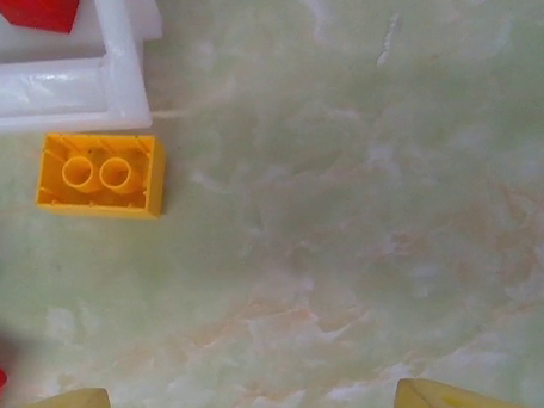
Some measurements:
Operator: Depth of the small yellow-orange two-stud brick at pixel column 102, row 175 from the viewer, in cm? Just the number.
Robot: 18.7
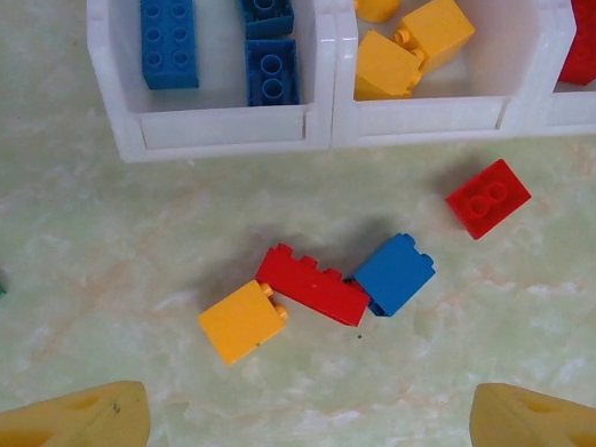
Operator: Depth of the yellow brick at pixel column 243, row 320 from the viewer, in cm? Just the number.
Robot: 24.4
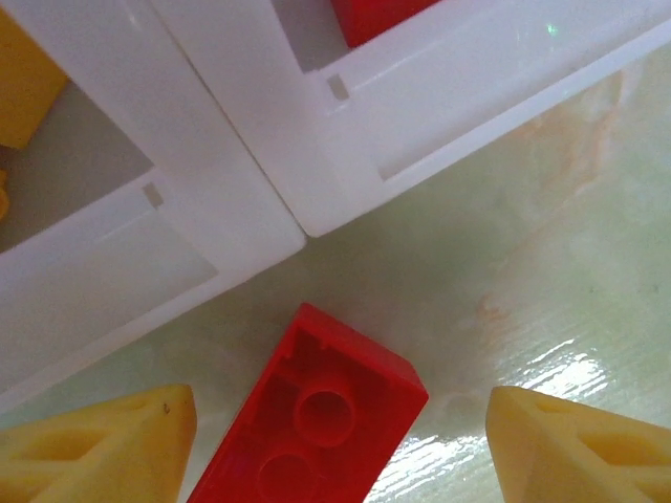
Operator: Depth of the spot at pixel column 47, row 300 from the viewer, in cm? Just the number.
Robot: 6.3
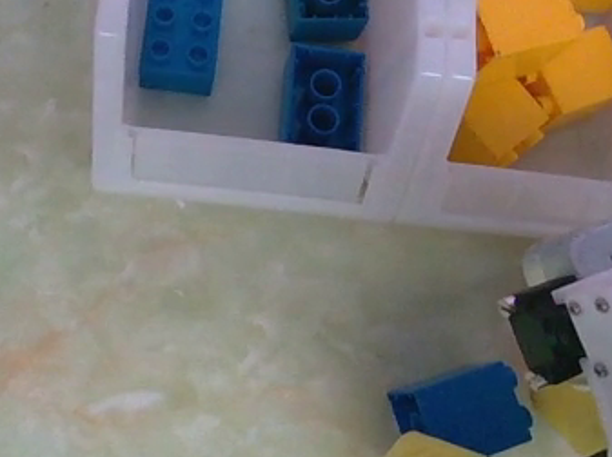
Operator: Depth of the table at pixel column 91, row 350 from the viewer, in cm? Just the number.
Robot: 28.1
